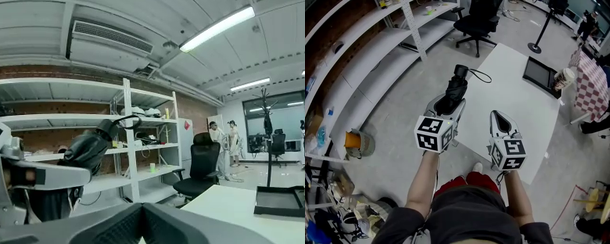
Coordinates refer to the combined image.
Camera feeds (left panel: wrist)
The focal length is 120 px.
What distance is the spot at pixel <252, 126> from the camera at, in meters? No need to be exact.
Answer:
That's 4.11 m.
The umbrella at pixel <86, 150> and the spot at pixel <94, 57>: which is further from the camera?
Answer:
Probably the spot at pixel <94, 57>.
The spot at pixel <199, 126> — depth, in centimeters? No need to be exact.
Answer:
The depth is 384 cm.
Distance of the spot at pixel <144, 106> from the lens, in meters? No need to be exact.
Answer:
That's 2.51 m.
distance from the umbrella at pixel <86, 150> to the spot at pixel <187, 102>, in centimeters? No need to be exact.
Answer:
approx 379 cm
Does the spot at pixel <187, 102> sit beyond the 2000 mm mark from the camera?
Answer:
yes
